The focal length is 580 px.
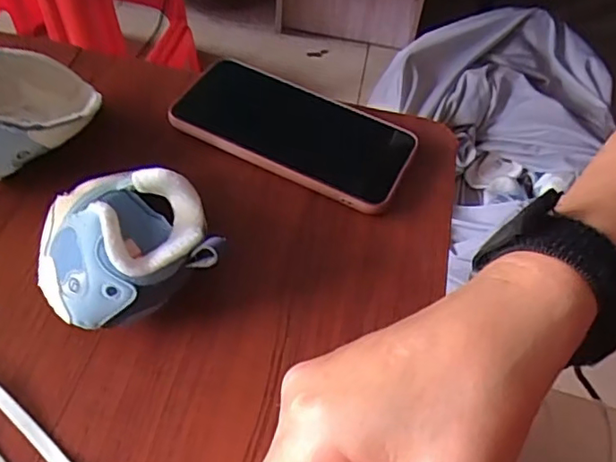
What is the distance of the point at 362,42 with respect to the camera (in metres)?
1.386

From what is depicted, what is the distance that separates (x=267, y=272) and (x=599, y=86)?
93.3 cm

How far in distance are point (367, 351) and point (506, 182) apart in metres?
0.880

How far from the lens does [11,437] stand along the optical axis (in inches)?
10.84

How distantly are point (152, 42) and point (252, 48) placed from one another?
22.5 centimetres

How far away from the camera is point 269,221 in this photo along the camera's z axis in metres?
0.370

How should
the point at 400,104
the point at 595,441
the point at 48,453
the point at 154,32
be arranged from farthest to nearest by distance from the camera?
the point at 154,32 → the point at 400,104 → the point at 595,441 → the point at 48,453

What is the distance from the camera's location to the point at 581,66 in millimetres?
1063

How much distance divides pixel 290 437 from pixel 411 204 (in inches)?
8.46

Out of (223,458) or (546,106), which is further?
(546,106)

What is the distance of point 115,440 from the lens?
0.917 ft

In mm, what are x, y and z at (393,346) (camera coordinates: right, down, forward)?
(28, 38, 191)

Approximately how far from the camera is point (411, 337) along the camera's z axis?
0.191 m

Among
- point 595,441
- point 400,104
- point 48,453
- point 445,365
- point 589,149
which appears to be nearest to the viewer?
point 445,365

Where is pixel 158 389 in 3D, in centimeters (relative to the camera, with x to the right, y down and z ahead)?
(-7.6, 8.0, 29.7)

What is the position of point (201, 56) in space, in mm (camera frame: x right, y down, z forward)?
(-249, -408, 1369)

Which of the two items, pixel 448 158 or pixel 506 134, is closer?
pixel 448 158

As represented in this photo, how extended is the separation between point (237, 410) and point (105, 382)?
69mm

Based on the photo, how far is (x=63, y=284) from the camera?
0.965 feet

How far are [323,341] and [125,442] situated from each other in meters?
0.112

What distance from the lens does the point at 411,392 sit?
179 mm

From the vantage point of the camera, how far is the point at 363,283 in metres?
0.344

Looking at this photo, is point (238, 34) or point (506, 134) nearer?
point (506, 134)
